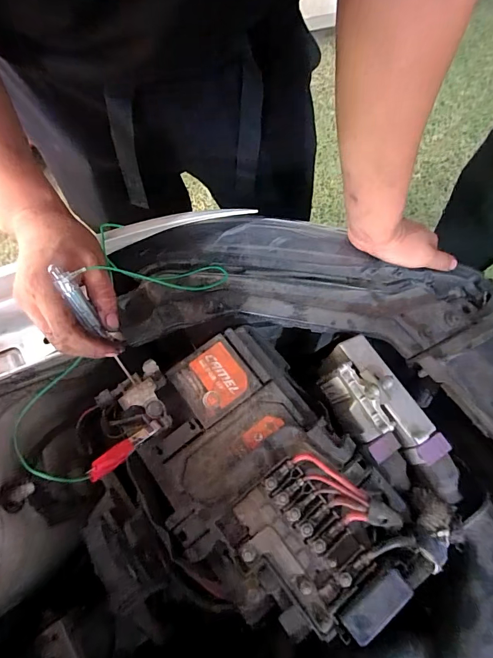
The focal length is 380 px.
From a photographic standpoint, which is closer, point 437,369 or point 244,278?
point 437,369

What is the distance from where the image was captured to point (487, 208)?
2.160 ft

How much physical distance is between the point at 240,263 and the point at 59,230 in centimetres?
20.0

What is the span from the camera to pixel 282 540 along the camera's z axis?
1.100 ft

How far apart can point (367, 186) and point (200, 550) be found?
388 mm

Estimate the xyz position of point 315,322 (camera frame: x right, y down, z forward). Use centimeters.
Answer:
(7.9, -0.8, 43.3)

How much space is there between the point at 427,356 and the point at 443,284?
0.424 feet

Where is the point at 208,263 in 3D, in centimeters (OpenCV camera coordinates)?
(-4.5, -7.9, 45.2)

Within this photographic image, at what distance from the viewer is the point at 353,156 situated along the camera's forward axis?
37.2cm

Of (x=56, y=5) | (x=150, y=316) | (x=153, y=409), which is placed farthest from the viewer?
(x=150, y=316)

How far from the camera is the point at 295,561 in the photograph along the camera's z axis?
0.330 m

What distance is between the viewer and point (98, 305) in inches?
13.21

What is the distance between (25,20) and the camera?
30.5 centimetres

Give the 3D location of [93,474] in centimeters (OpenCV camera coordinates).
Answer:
(-13.2, 12.6, 32.6)

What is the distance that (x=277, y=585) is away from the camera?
34.0 centimetres

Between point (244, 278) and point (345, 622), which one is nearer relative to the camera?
point (345, 622)

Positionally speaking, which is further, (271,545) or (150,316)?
(150,316)

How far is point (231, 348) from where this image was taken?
0.408 m

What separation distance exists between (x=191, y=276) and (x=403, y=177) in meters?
0.255

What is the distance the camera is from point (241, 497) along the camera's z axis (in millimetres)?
351

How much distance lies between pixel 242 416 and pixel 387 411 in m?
0.150

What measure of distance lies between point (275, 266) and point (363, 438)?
0.732 feet

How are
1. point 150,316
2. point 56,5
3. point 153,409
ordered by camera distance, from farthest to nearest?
point 150,316 → point 153,409 → point 56,5
